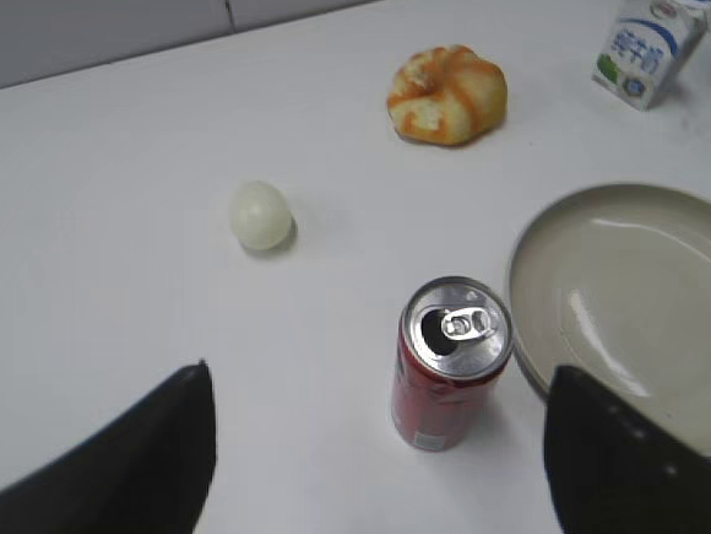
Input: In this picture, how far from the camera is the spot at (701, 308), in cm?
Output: Roughly 43.8 cm.
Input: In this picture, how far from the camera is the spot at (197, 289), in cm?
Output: Roughly 46.7 cm.
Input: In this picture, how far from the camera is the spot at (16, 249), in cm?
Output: Roughly 48.9 cm.
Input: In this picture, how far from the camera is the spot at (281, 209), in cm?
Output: Roughly 45.2 cm.
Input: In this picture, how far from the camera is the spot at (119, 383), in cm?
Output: Roughly 43.2 cm.
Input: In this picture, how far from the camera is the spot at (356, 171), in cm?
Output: Roughly 51.9 cm.
